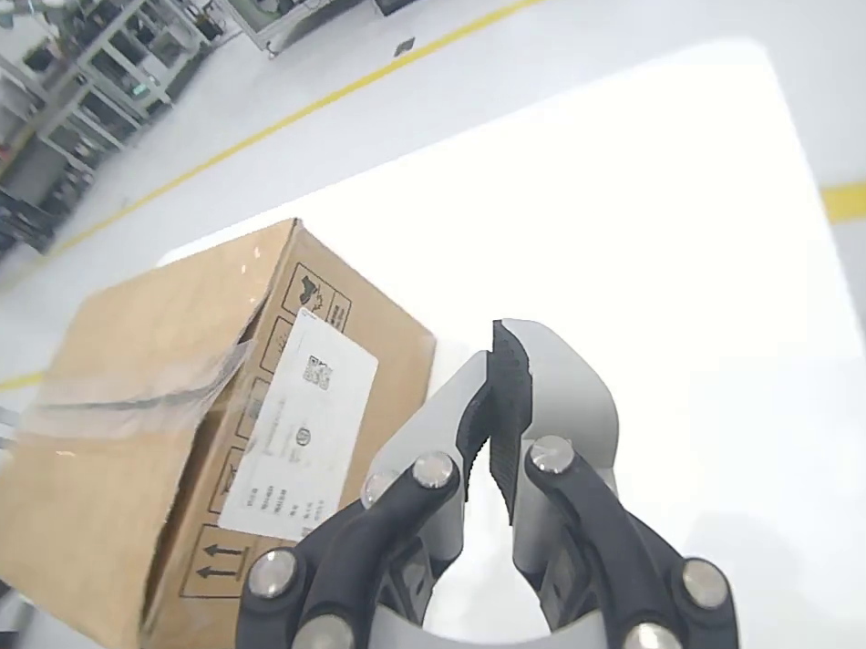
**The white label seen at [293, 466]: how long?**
Roughly 125 millimeters.

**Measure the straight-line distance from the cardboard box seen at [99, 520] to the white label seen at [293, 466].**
Roughly 102 millimeters.

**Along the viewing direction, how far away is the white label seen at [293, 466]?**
Roughly 249 millimeters.

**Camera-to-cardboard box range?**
Roughly 222 millimeters.

